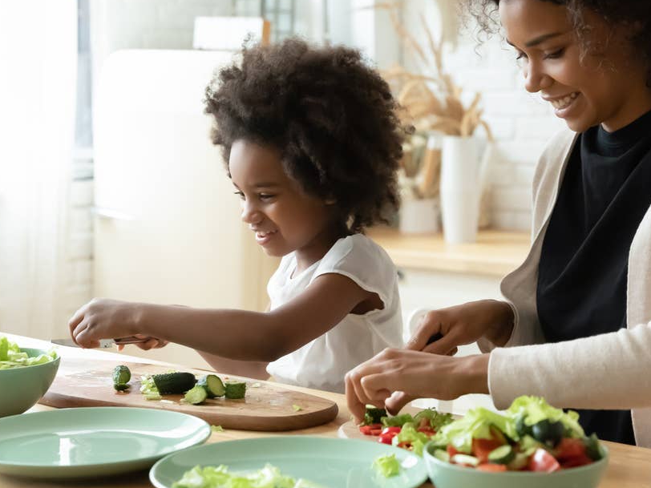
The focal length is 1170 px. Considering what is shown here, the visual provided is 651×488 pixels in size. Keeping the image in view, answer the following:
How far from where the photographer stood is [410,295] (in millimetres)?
3314

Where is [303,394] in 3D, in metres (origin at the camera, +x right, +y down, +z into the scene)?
(-0.03, 0.20, 1.56)

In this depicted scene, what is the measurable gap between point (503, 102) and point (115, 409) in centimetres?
246

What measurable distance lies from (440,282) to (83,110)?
1386 mm

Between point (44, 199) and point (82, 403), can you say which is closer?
point (82, 403)

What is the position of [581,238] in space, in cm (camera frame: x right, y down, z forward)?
(38, -1, 173)

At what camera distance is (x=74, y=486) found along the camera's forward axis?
1210mm

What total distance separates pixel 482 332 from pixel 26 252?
7.13ft

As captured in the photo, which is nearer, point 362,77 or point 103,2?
point 362,77

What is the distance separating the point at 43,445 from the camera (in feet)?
4.35

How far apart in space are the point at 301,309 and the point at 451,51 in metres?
2.13

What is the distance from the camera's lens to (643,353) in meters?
1.26

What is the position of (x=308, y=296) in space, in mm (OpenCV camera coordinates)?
(-27, 81, 1826)

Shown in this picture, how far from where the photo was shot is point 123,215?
3.61 meters

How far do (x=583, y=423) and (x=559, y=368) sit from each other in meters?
0.44

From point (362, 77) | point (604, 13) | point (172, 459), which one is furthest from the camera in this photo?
point (362, 77)

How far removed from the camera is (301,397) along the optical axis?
60.6 inches

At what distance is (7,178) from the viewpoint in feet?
11.4

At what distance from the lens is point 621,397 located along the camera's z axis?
4.12ft

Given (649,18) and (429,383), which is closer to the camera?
(429,383)

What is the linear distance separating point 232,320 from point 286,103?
0.41 metres

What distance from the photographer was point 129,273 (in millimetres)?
3641

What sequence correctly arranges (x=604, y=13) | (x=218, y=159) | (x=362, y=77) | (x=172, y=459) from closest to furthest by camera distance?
1. (x=172, y=459)
2. (x=604, y=13)
3. (x=362, y=77)
4. (x=218, y=159)
